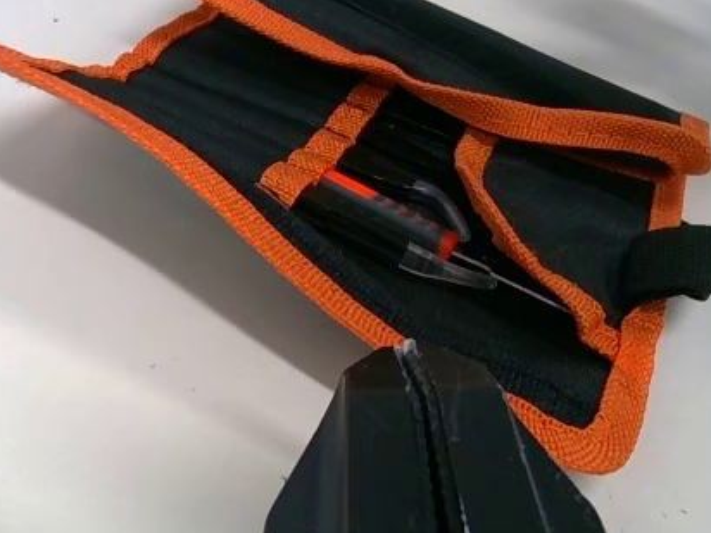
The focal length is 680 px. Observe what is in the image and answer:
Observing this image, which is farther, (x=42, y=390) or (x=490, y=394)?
(x=42, y=390)

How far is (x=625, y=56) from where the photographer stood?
27.1cm

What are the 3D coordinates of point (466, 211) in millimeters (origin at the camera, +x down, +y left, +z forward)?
(-14, -29, 181)

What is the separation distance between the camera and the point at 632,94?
229mm

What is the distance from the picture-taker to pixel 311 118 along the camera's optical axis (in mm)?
196

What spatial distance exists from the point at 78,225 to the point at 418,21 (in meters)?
0.125

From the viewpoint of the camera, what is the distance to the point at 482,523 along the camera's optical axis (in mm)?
60

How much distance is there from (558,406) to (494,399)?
7.7 cm

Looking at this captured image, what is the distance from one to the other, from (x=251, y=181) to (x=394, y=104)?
6.2 cm

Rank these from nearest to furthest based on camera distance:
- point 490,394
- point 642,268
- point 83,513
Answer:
point 490,394 < point 83,513 < point 642,268

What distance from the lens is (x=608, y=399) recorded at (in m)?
0.149

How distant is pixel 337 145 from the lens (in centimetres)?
18.9

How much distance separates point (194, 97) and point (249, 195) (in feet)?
0.183

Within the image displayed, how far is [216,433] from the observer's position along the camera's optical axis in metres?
0.137

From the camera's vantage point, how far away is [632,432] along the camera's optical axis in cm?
14.5

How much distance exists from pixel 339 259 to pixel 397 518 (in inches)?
4.05

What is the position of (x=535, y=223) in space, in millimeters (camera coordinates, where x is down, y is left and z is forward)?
(-12, -49, 185)

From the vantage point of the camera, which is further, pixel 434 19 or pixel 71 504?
pixel 434 19

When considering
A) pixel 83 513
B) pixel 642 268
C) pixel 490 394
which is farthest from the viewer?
pixel 642 268

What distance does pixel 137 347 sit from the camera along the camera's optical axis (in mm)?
148

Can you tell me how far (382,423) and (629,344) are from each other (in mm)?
109

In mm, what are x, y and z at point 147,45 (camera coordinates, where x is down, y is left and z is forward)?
(-67, 63, 207)
